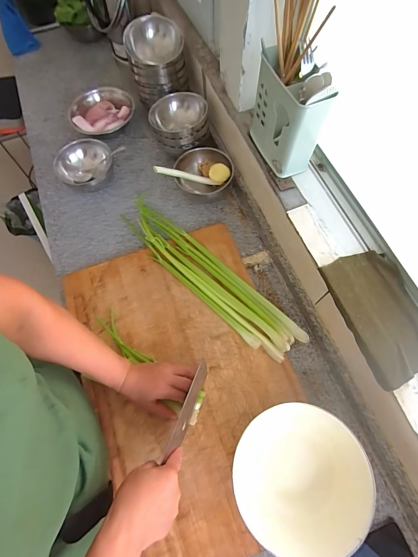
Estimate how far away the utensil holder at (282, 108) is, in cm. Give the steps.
Opposite edges: (262, 43), (285, 178)
Physical span ≈ 24.2 cm
Span in the image = √((285 - 262)² + (178 - 43)²) = 137 px
Focal length ≈ 290 px
Distance = focal length × physical span / span in the image = 290 × 24.2 / 137 = 51.2 cm
